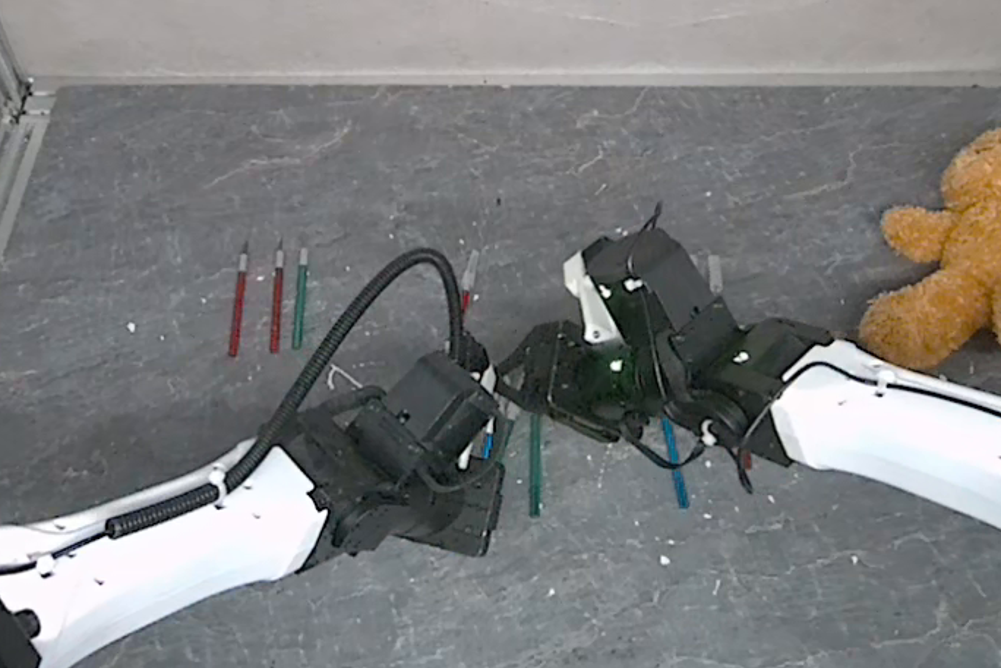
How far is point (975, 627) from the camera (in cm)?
85.6
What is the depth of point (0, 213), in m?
1.149
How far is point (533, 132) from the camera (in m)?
1.194
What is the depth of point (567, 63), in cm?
124.7
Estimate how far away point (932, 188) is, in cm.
113.3
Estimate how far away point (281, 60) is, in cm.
125.3
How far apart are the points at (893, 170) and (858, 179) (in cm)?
4.4
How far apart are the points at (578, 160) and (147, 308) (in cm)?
47.5
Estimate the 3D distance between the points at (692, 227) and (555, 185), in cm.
15.1
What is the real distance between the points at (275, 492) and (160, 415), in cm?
45.0
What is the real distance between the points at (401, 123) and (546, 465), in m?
0.434
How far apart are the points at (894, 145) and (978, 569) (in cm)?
47.3
